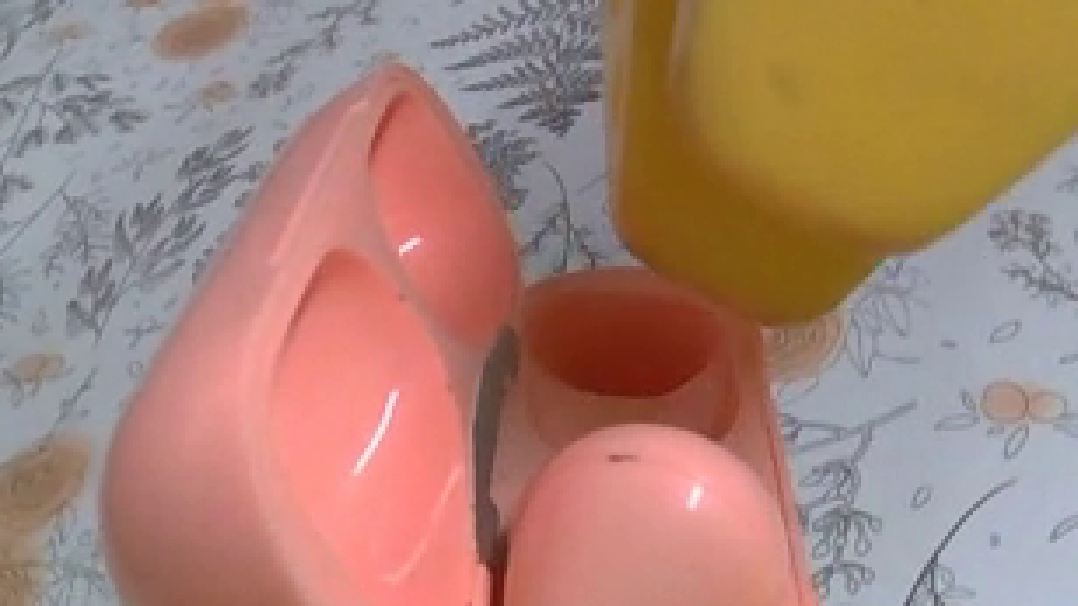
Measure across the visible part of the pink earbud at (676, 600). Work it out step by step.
Physical size ≈ 1.5 cm
Opposite edges: (502, 600), (782, 600)
Size in pixels = 782 − 502 = 280 px
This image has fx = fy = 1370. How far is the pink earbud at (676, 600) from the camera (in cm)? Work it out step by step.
Distance from the camera = focal length × physical size ÷ size in pixels = 1370 × 1.5 ÷ 280 = 7.3 cm
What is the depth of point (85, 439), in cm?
38.1
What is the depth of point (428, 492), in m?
0.074
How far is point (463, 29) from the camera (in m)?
0.523
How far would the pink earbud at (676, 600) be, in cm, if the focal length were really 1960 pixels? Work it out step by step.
Distance from the camera = focal length × physical size ÷ size in pixels = 1960 × 1.5 ÷ 280 = 10.5 cm
